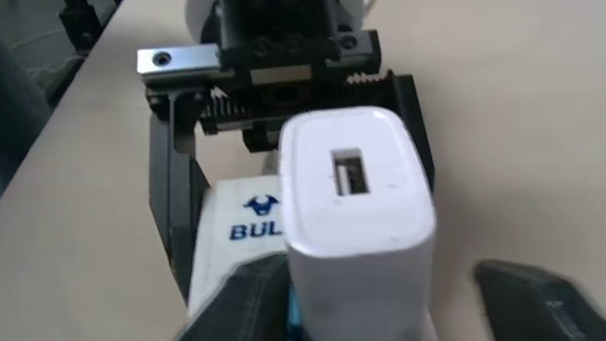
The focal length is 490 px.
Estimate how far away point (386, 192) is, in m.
0.084
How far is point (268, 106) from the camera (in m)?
0.169
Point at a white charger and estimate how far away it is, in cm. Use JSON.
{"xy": [356, 249], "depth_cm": 7.5}
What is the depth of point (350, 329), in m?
0.085
